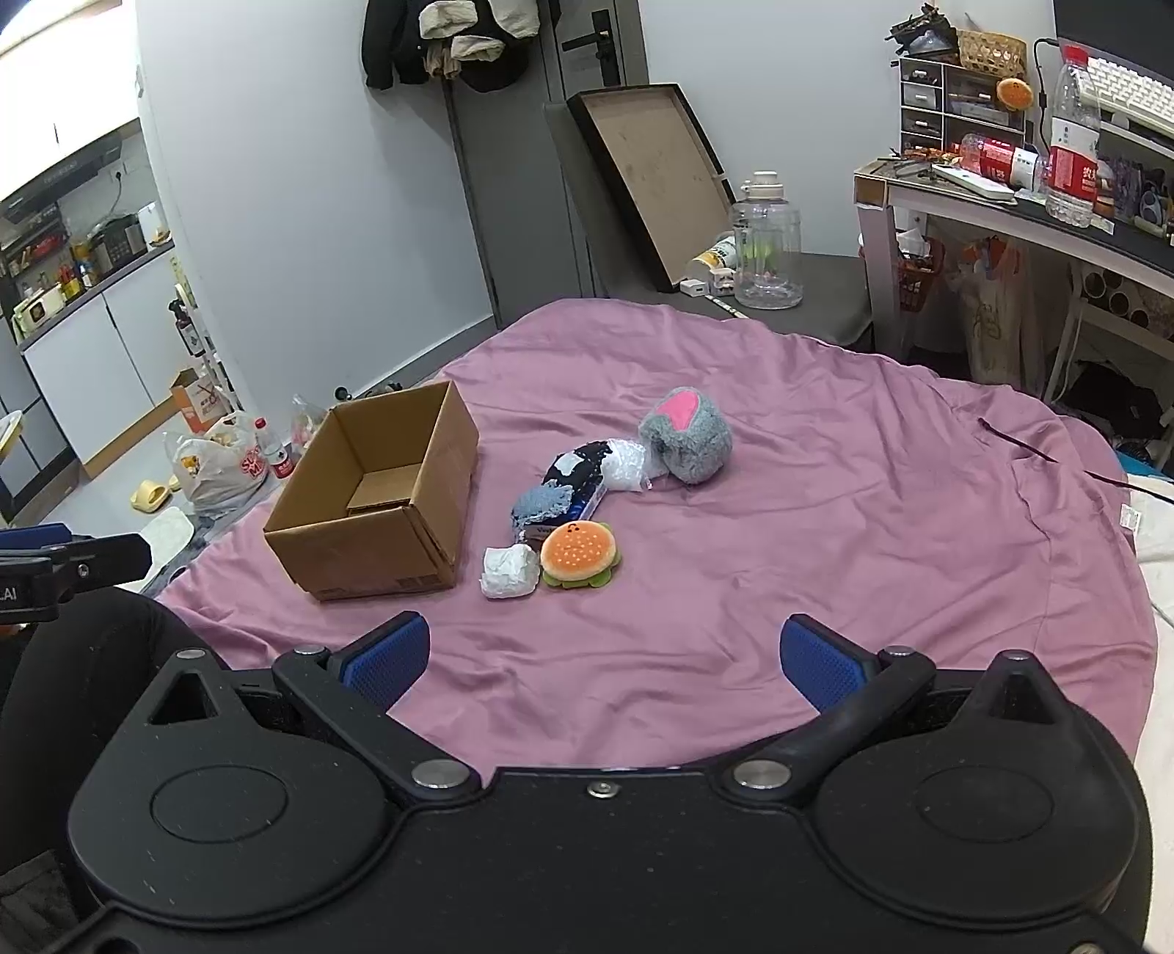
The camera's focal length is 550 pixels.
Would you mind estimating how wide the white crumpled wad near (508, 571) is? (Unit: inches) A rough figure will do. Answer in a sentence. A grasp on the white crumpled wad near (508, 571) requires a jaw opening of about 2 in.
What distance is the burger plush near (580, 552) from the camera at? (Unit: inches) A rough figure will do. Answer in a sentence. The z-distance from the camera to the burger plush near (580, 552) is 16 in.
